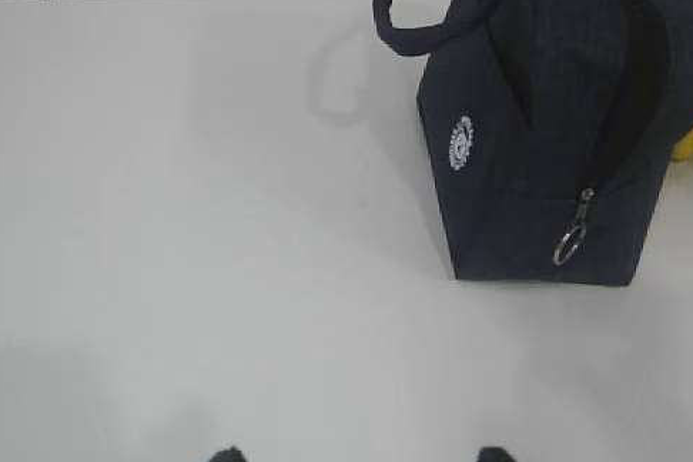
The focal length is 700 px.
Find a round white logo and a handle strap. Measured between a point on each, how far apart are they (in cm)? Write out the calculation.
Round white logo: at (462, 136), depth: about 45.4 cm
Handle strap: at (408, 40), depth: about 41.7 cm
Difference across the image: about 6.1 cm
Depth difference = 45.4 - 41.7 = 3.7 cm
Distance = sqrt(difference across the image^2 + depth difference^2) = sqrt(6.1^2 + 3.7^2) = 7.1 cm
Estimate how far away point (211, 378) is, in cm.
41.8
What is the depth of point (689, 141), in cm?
52.6
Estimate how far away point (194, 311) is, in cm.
45.0
